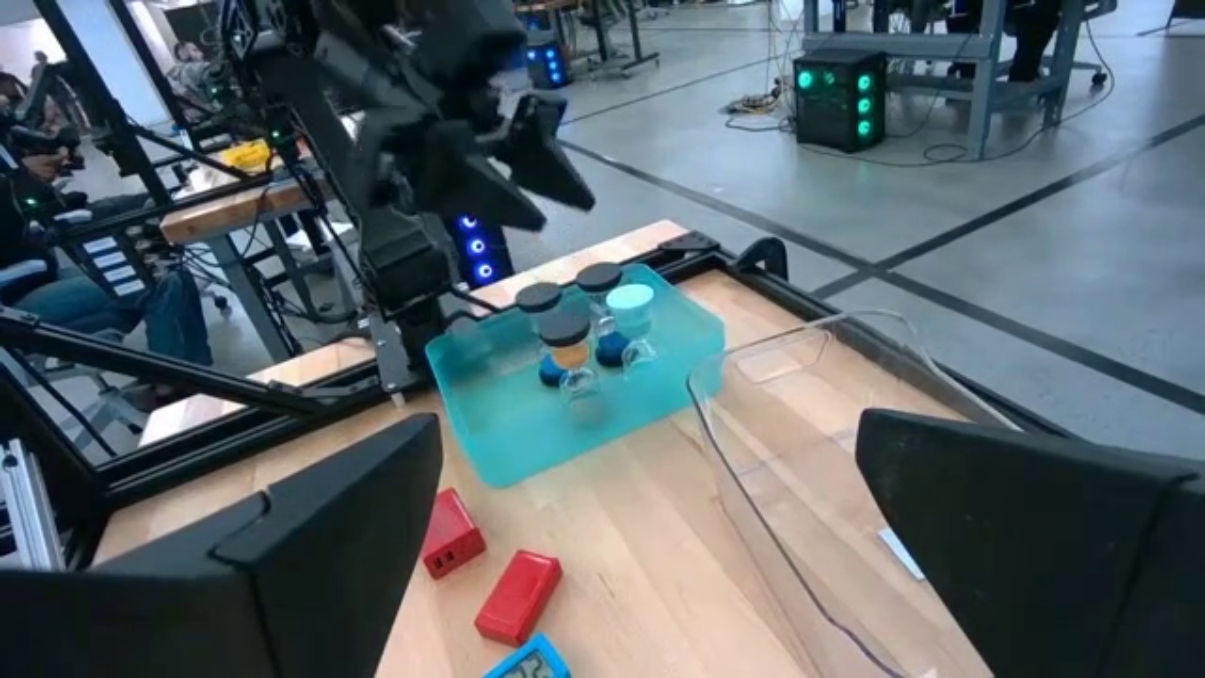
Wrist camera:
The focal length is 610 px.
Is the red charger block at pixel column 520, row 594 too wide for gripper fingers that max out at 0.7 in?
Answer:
Yes.
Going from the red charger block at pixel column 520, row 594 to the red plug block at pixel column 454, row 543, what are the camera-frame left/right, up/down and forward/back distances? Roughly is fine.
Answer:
2 in to the left; 1 in up; 2 in forward.
